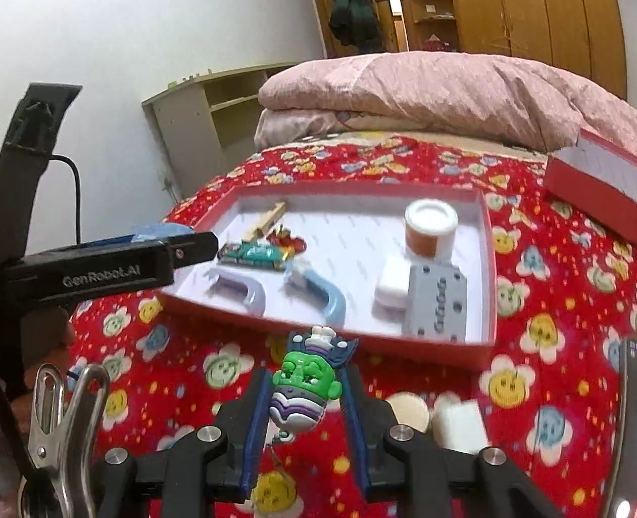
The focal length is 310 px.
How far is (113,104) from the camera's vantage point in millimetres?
1098

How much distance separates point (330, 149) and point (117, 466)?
59.5cm

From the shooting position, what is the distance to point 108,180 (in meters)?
1.18

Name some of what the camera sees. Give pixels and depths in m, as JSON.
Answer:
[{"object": "round jar", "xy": [430, 225], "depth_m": 0.217}, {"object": "white charger", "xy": [458, 428], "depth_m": 0.130}, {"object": "tray", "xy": [489, 258], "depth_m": 0.213}, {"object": "grey block", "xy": [435, 303], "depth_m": 0.195}, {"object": "white case", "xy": [391, 287], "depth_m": 0.213}, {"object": "round wooden disc", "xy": [408, 410], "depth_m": 0.156}]

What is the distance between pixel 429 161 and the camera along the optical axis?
1.493 feet

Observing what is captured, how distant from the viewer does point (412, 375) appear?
18.2cm

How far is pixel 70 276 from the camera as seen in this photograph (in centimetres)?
9.5

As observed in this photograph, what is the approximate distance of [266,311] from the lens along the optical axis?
0.24 metres

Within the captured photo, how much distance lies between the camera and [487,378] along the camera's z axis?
0.17 meters

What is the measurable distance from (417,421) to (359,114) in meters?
0.74

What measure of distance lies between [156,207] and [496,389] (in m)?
1.65

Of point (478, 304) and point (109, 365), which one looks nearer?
point (478, 304)

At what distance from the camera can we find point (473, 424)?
0.13 metres

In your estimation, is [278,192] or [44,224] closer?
[278,192]

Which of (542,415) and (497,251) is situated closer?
(542,415)

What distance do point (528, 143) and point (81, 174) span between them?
158.4 centimetres

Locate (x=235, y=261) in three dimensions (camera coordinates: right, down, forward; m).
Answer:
(-0.080, 0.001, 0.295)

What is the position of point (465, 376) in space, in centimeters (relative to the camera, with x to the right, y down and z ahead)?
(9.5, 7.3, 17.3)
